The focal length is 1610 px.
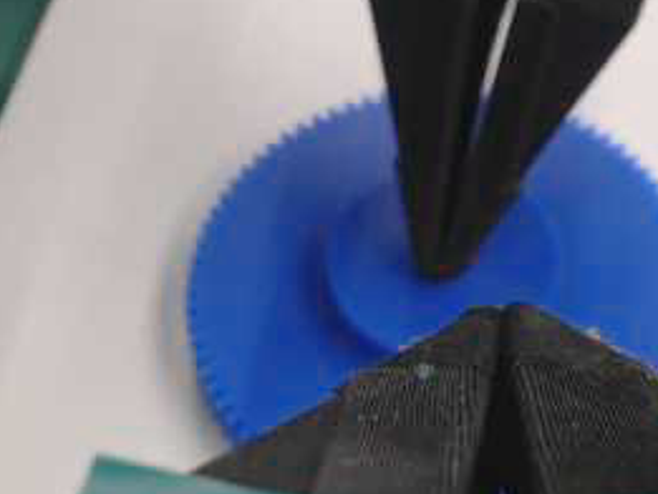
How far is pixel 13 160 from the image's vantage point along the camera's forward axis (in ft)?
1.324

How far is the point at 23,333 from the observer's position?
373 millimetres

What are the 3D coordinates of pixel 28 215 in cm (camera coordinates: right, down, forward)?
(-7.2, -0.8, 39.4)

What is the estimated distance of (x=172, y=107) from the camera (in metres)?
0.410

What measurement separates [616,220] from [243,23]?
0.116 meters

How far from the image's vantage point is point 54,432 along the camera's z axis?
0.357m

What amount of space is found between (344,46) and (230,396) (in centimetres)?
11.3

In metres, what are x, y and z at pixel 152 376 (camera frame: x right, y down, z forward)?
(-0.040, 0.029, 0.365)

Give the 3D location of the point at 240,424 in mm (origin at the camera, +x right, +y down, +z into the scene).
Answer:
(-19, 38, 345)

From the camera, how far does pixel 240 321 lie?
1.171 ft

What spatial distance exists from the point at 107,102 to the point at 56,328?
0.222 ft

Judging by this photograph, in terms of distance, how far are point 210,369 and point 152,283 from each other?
0.124 feet

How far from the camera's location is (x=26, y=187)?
0.398 meters

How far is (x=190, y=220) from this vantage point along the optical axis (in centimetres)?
38.9

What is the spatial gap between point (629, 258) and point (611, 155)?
32mm

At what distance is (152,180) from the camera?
15.64 inches

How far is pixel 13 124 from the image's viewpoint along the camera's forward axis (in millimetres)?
410
